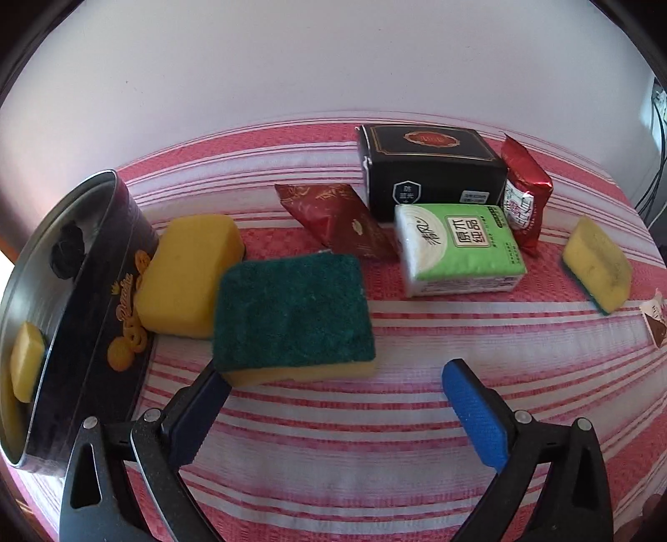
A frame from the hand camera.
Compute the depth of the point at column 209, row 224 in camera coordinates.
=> 0.132 meters
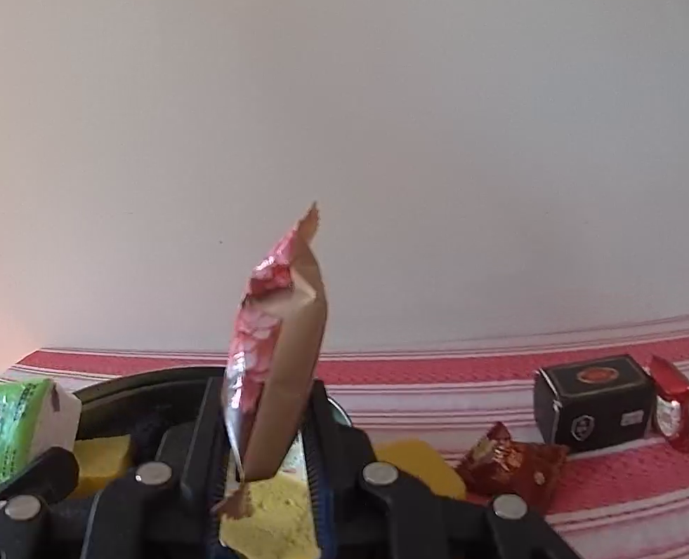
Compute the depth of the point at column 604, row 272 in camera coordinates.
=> 0.447 meters
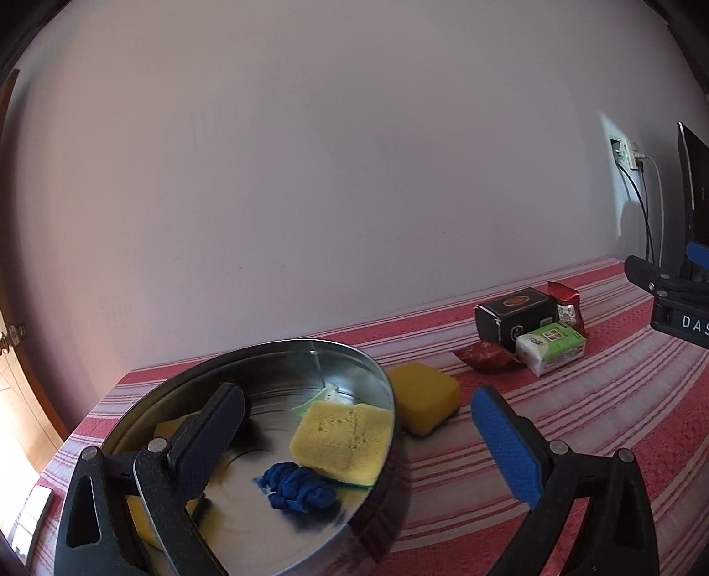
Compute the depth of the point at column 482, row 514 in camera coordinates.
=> 0.120 meters
